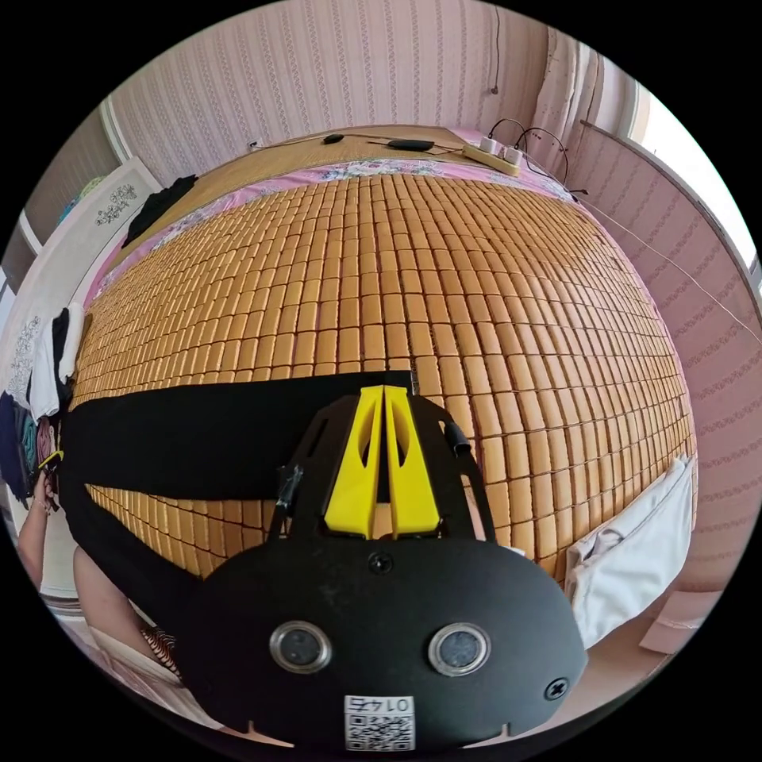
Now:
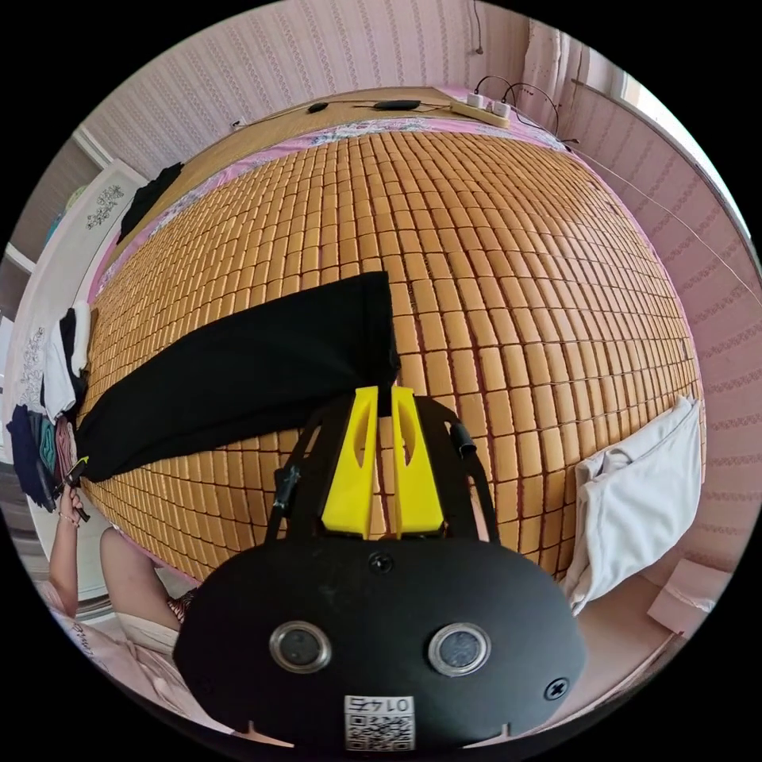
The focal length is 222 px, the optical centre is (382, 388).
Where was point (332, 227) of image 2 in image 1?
[333, 281]
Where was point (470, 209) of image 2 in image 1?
[481, 272]
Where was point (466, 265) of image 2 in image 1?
[474, 340]
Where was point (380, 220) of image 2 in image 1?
[386, 278]
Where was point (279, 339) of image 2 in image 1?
[267, 409]
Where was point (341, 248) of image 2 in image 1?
[342, 309]
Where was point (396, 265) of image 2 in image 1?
[399, 335]
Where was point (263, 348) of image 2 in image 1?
[250, 416]
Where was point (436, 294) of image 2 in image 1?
[441, 374]
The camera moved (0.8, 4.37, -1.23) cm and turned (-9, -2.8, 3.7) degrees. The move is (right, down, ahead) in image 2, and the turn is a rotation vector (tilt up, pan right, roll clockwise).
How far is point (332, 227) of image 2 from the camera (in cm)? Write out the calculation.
Same point in image 1: (333, 281)
Lens distortion: too large to triangulate
Estimated depth ≈ 23.2 cm
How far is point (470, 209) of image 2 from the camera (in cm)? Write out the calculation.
Same point in image 1: (481, 272)
Lens distortion: too large to triangulate
Estimated depth ≈ 21.3 cm
